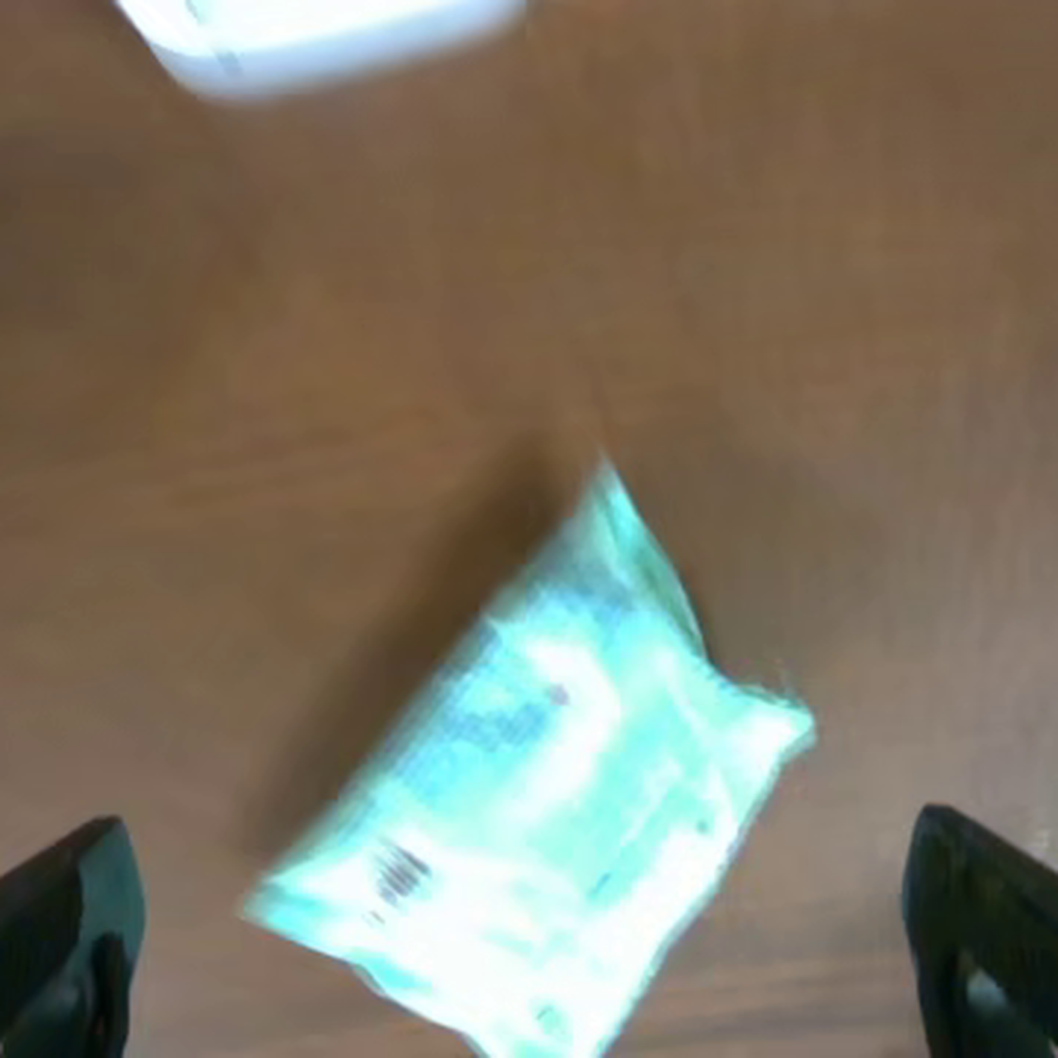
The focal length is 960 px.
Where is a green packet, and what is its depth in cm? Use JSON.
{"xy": [504, 871], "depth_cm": 20.9}
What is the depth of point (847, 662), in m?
0.24
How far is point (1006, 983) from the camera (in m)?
0.07
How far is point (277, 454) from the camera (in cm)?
24.3
